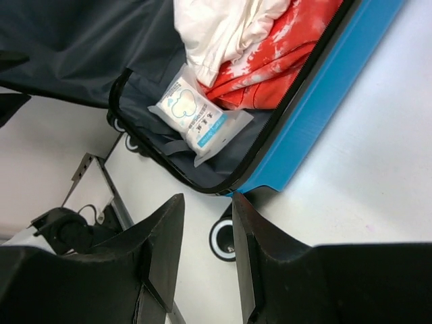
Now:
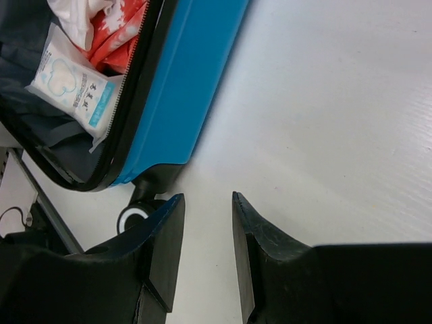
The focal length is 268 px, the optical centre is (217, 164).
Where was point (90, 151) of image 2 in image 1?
[195, 166]
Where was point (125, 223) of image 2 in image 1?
[218, 233]
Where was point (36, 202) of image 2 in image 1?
[110, 204]
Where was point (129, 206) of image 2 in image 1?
[224, 218]
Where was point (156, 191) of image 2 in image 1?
hidden
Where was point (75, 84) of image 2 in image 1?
[195, 110]
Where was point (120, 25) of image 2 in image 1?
[244, 73]
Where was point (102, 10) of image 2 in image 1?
[230, 60]
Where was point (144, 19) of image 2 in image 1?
[297, 73]
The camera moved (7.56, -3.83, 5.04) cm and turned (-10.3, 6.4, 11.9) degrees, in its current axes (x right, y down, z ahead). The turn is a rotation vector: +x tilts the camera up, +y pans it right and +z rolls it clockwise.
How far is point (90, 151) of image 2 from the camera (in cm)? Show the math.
Match in image 1: (195, 166)
Lens distortion: small
With the camera's turn undone = (195, 166) rotated by (10.3, -6.4, -11.9) degrees = (160, 125)
Parallax in x = 160 - 90 = 70 px
Pixels from centre = 160 - 217 = -57 px
Depth = (focal length * move right - pixels from centre * move ahead) / parallax = (268 * 7.56 - (-57) * 5.04) / 70 = (2026.08 - (-287.28)) / 70 = 2313.36 / 70 = 33.0 cm
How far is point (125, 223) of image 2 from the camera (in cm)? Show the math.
Match in image 1: (218, 233)
Lens distortion: small
With the camera's turn undone = (218, 233) rotated by (10.3, -6.4, -11.9) degrees = (197, 185)
Parallax in x = 197 - 125 = 72 px
Pixels from centre = 197 - 217 = -20 px
Depth = (focal length * move right - pixels from centre * move ahead) / parallax = (268 * 7.56 - (-20) * 5.04) / 72 = (2026.08 - (-100.8)) / 72 = 2126.88 / 72 = 29.5 cm
